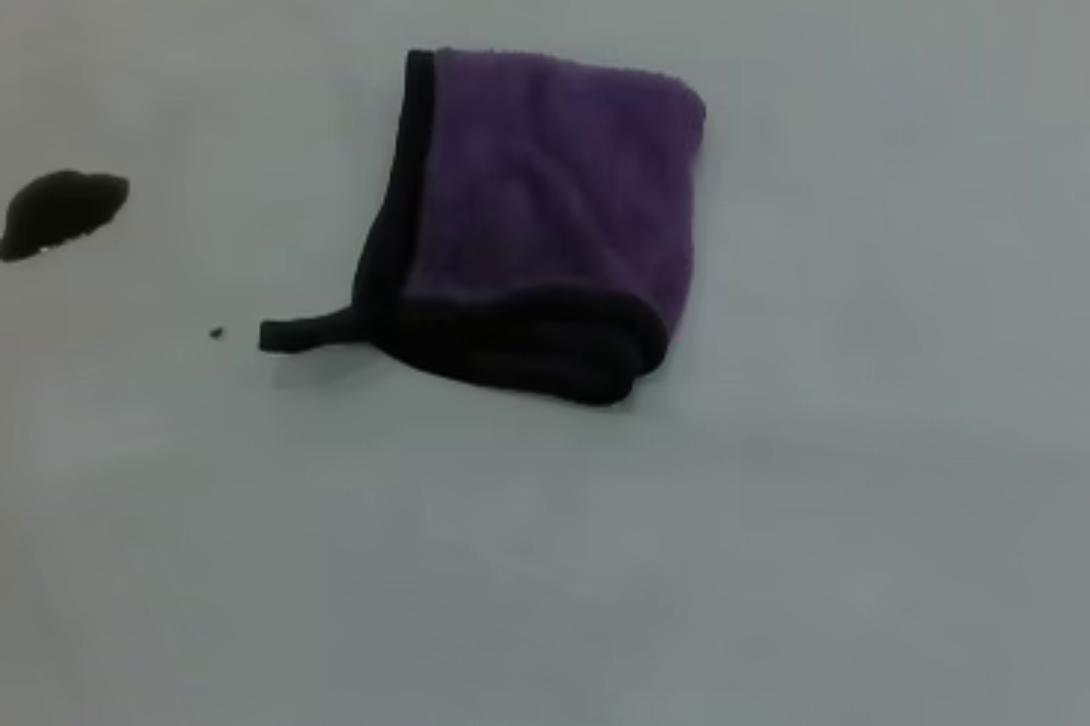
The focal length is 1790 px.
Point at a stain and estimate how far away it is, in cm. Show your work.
Pixel: (60, 205)
Opposite edges: (4, 230), (127, 180)
Size in the image = √((127 - 4)² + (230 - 180)²) = 133 px
True size ≈ 4.4 cm
Distance from the camera = focal length × true size / size in the image = 1790 × 4.4 / 133 = 59.2 cm
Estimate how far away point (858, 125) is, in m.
0.622
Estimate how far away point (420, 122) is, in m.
0.597
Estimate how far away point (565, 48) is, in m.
0.644
